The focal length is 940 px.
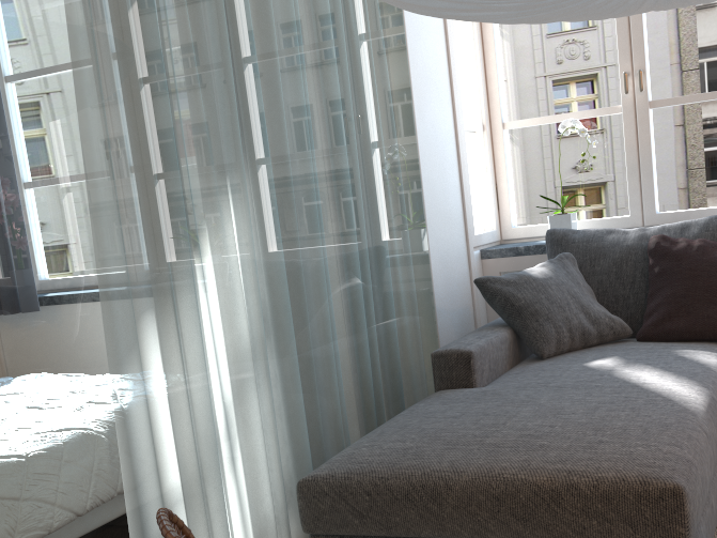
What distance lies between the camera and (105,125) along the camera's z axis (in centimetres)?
215

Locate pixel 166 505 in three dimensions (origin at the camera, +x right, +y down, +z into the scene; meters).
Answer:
(-0.45, 0.56, 2.20)

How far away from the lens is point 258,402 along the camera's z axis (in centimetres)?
260

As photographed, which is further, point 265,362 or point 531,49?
point 531,49

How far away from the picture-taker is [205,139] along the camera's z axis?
2493mm

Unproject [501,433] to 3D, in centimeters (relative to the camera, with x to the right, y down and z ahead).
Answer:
(37, 43, 242)

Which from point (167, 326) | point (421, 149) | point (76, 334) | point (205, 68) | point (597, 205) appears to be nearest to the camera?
point (76, 334)

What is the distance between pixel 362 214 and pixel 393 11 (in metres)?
0.88

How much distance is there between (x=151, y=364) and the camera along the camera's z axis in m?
2.21

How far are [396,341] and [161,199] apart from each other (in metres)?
1.38

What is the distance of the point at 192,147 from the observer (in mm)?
2439

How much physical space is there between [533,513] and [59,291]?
3.72 ft

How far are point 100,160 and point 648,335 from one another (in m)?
2.20

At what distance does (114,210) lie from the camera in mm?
2152

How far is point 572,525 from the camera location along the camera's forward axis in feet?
6.73

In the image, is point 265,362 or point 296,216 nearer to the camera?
point 265,362

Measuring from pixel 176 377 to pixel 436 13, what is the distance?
1053mm

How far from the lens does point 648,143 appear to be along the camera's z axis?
4315 millimetres

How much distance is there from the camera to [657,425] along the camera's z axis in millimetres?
2337

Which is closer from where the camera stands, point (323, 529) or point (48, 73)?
point (48, 73)

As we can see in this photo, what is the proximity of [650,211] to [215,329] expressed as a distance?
2.58m

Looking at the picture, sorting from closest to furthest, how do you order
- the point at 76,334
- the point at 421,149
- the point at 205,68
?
the point at 76,334 < the point at 205,68 < the point at 421,149

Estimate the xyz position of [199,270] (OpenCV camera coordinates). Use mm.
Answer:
(-400, 5, 2412)
